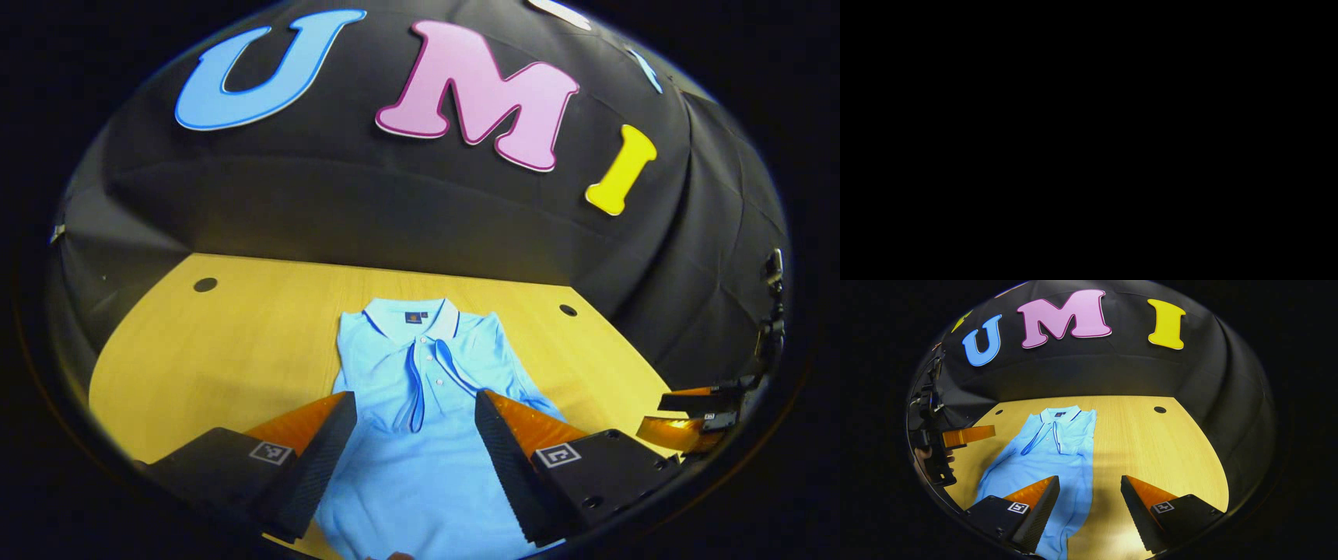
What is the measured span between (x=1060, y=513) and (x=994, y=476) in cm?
23.0

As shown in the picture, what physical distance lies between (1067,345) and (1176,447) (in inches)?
21.08

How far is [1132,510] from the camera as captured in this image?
3.26 inches

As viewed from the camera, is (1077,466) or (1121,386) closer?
(1077,466)

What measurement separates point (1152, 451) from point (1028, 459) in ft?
1.119

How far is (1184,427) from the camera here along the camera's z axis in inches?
13.55

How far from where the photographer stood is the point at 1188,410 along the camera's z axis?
0.503 metres

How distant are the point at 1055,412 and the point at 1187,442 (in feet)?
1.640

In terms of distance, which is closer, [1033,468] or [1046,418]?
[1033,468]

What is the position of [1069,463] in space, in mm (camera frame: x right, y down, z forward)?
(-50, 113, 289)

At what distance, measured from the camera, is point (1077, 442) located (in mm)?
340

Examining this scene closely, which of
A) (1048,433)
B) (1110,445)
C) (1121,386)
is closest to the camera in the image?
(1110,445)

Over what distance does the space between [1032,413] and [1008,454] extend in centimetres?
26.4

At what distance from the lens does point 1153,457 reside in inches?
10.73

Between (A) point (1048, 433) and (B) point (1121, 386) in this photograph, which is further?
(B) point (1121, 386)

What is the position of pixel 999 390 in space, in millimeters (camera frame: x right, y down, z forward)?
(-545, -219, 583)

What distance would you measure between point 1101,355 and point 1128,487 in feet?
1.576

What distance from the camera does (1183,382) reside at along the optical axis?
451mm

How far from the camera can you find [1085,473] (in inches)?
10.04

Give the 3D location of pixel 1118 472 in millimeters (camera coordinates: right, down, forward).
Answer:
(64, 124, 255)

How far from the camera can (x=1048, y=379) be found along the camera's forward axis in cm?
53.1

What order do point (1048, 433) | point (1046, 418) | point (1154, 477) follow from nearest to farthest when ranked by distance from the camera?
point (1154, 477) < point (1048, 433) < point (1046, 418)

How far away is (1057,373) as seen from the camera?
19.51 inches
